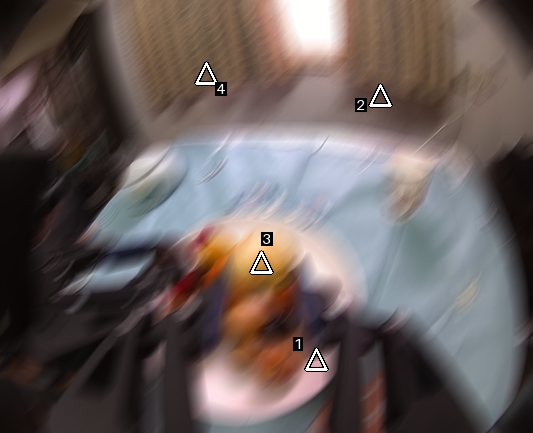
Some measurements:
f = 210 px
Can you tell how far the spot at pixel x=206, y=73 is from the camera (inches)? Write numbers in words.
twenty-eight inches
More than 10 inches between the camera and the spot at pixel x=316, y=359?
no
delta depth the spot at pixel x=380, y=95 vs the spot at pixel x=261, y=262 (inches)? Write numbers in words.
twenty-two inches
